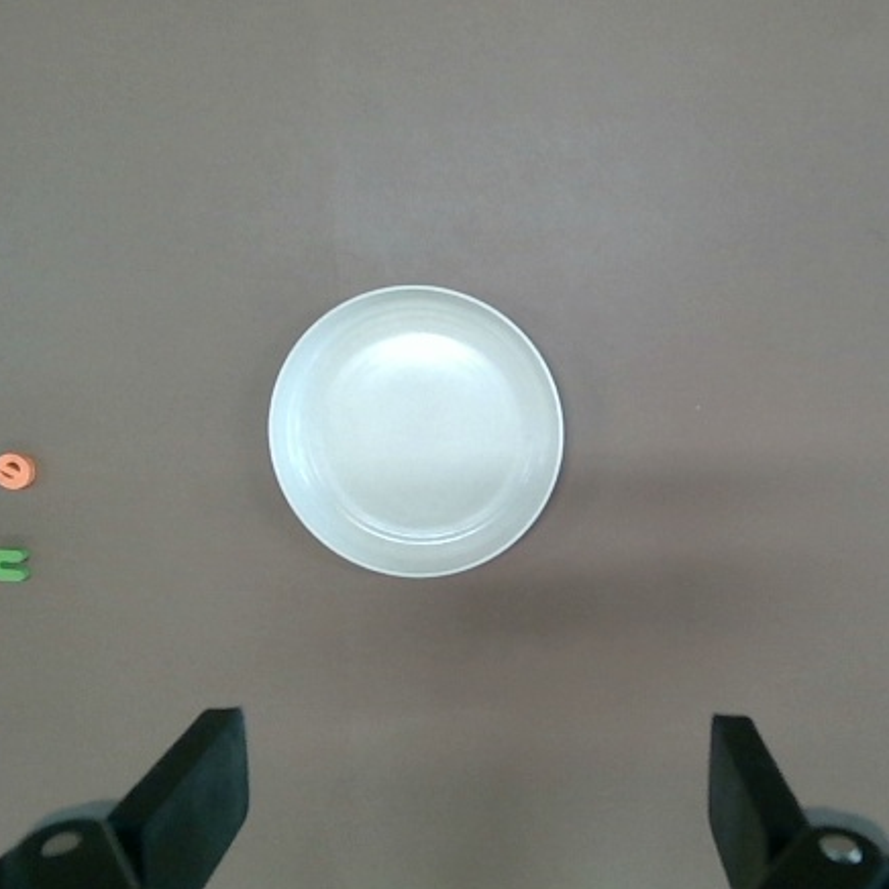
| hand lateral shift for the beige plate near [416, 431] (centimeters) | 6.9 to the left |
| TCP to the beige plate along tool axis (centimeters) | 39.3 |
